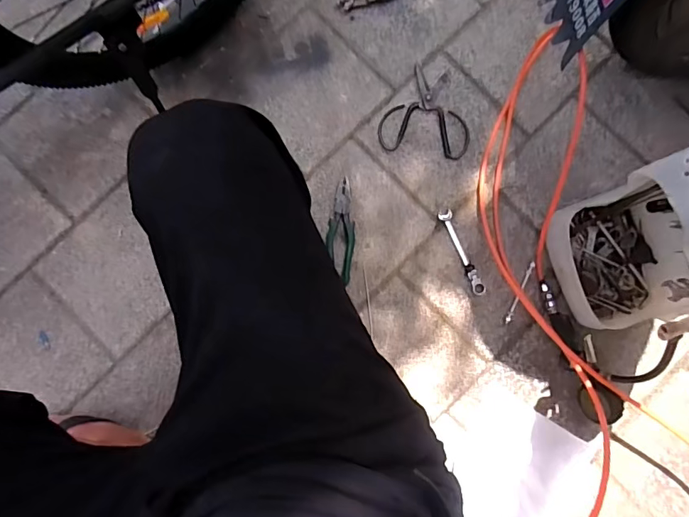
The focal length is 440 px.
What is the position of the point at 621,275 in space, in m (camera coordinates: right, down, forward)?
(0.522, 0.031, 0.836)

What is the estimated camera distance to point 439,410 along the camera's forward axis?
84.0 centimetres

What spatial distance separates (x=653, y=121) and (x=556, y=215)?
31.2cm

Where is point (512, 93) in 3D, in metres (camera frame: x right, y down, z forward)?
(0.330, -0.325, 0.873)

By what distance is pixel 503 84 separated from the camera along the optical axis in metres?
0.88

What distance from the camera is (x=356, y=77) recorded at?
881 millimetres

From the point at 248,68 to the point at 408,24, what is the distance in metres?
0.33

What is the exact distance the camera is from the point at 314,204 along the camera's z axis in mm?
875

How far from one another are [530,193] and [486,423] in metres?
0.45

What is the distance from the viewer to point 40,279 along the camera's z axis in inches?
33.03

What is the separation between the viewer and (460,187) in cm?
87.2

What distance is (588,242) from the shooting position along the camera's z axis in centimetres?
83.1

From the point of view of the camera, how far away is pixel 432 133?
875mm

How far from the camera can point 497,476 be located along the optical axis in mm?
798

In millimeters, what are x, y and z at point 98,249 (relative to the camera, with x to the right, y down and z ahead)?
(-461, -17, 832)

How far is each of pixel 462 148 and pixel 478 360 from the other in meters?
0.41

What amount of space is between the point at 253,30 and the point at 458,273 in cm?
62.9

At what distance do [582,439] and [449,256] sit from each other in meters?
0.41
